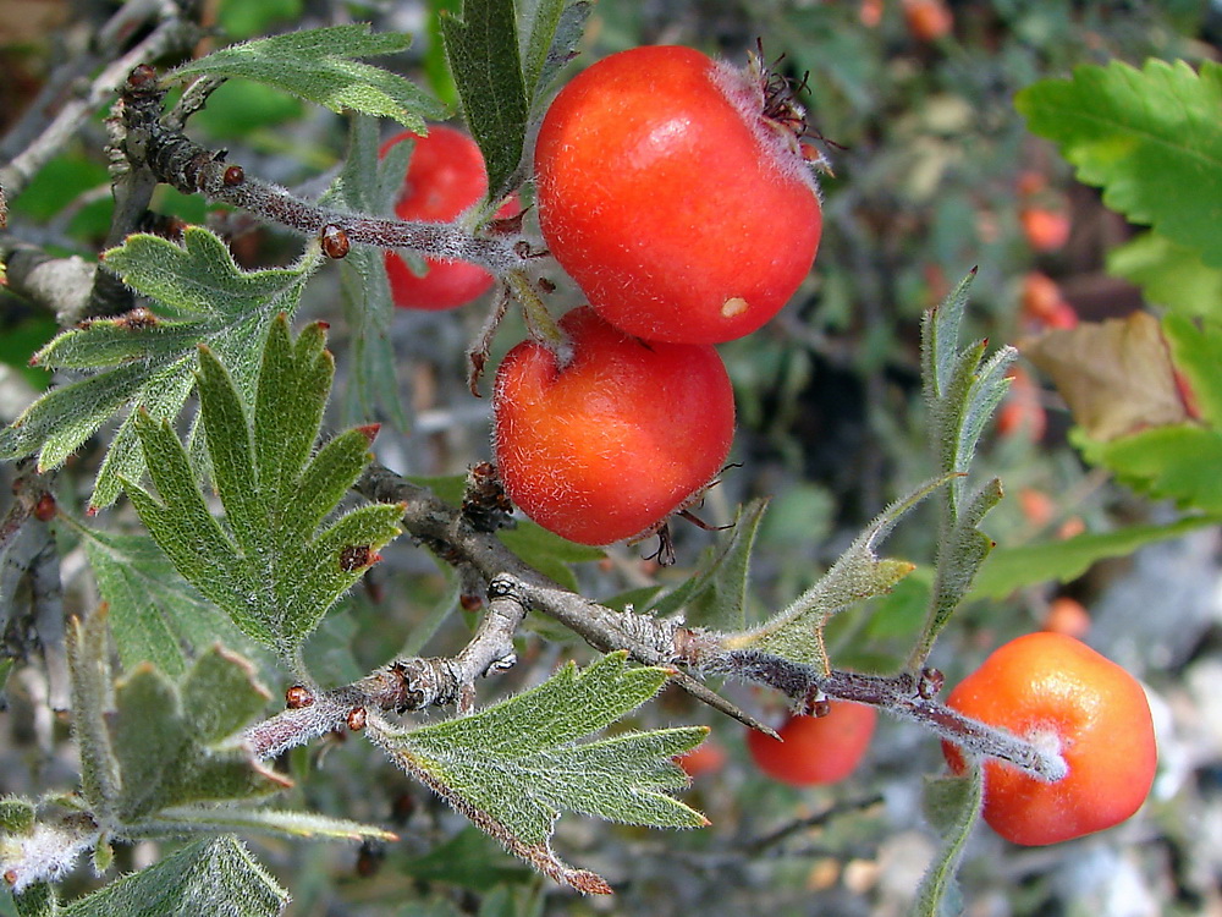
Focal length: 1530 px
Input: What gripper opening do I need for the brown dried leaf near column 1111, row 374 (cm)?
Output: 1.6
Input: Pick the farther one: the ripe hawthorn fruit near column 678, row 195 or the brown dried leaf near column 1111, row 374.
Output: brown dried leaf
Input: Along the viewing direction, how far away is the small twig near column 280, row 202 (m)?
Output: 0.094
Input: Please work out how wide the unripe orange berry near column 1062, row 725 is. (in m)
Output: 0.013
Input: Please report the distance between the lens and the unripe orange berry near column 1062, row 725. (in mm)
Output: 97
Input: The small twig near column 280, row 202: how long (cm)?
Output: 2.5
